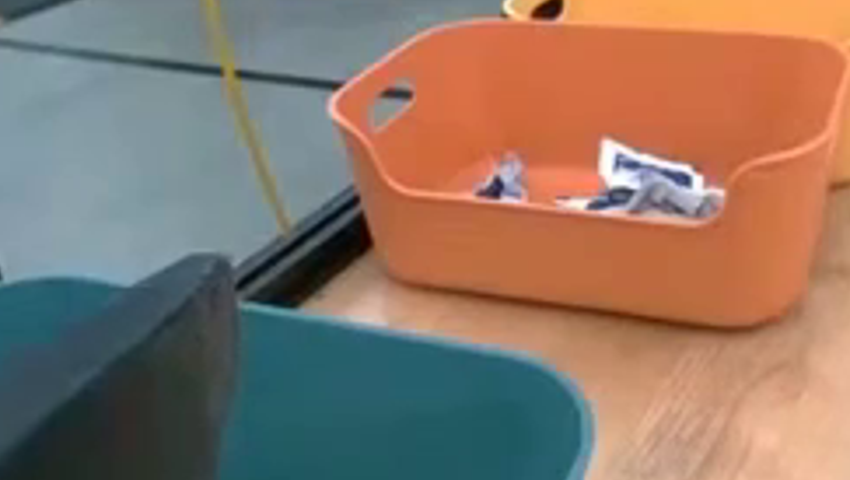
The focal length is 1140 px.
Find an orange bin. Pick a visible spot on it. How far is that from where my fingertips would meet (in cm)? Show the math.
Where the fingertips would meet: at (614, 287), depth ~ 11.0 cm
Orange bin: at (722, 99), depth ~ 53.7 cm
Ahead = object depth - fingertip depth = 53.7 - 11.0 = 42.7 cm
Right of the fingertips ~ 9.0 cm
Down from the fingertips ~ -1.4 cm
Straight-line distance = sqrt(ahead**2 + right**2 + down**2) = sqrt(42.7**2 + 9.0**2 + (-1.4)**2) = 43.7 cm
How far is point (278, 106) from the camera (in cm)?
268.6
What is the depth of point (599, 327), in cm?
43.5
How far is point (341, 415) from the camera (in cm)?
30.8
